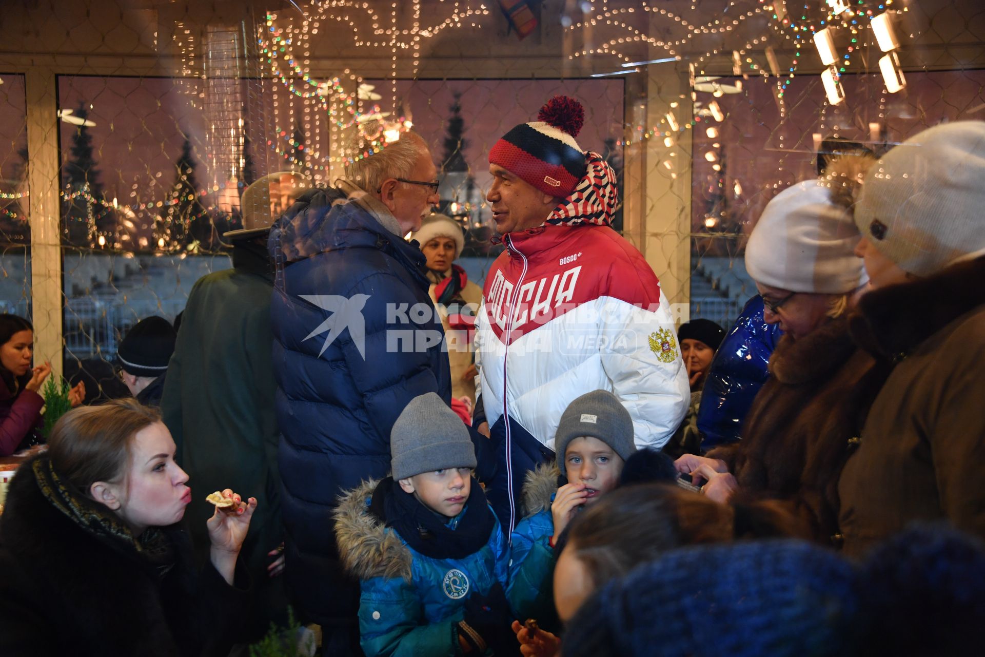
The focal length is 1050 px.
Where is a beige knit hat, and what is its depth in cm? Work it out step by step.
Pixel: (806, 243)
Edges: (763, 212), (864, 284)
Apparent size = √((864 − 763)² + (284 − 212)²) = 124 px
Physical size ≈ 24.7 cm
Depth = focal length × physical size ÷ apparent size = 1050 × 24.7 ÷ 124 = 209.2 cm
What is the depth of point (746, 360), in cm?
265.8
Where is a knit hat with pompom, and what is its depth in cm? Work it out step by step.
Pixel: (546, 148)
Edges: (522, 178), (580, 103)
Apparent size = √((580 − 522)² + (178 − 103)²) = 95 px
Physical size ≈ 22.5 cm
Depth = focal length × physical size ÷ apparent size = 1050 × 22.5 ÷ 95 = 248.7 cm
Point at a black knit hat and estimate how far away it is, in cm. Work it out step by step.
Pixel: (147, 348)
Edges: (127, 371), (168, 321)
Apparent size = √((168 − 127)² + (371 − 321)²) = 65 px
Physical size ≈ 19.0 cm
Depth = focal length × physical size ÷ apparent size = 1050 × 19.0 ÷ 65 = 306.9 cm
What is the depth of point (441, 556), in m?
2.197
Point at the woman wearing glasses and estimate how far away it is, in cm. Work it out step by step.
Pixel: (803, 355)
Edges: (782, 498), (835, 163)
Apparent size = √((835 − 782)² + (498 − 163)²) = 339 px
Physical size ≈ 66.2 cm
Depth = focal length × physical size ÷ apparent size = 1050 × 66.2 ÷ 339 = 205.0 cm
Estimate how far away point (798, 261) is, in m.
2.082
